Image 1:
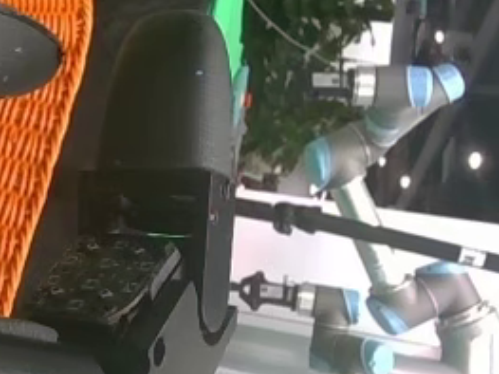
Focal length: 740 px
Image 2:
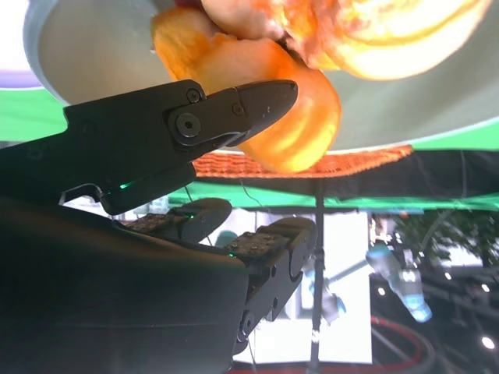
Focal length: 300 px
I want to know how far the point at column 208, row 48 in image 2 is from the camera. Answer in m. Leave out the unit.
0.13

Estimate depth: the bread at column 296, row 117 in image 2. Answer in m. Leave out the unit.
0.13

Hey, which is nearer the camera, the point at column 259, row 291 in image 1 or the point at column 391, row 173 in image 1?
point at column 259, row 291 in image 1

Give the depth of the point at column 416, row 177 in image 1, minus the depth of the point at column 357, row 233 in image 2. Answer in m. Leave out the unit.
3.58

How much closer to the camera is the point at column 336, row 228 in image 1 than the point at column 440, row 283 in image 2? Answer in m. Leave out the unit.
3.57

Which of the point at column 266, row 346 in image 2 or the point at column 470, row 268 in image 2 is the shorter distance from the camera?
point at column 266, row 346 in image 2

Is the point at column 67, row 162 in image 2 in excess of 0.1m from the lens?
no

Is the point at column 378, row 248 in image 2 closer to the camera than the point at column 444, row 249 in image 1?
no

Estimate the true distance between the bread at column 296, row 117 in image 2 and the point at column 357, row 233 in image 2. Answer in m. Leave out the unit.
1.86

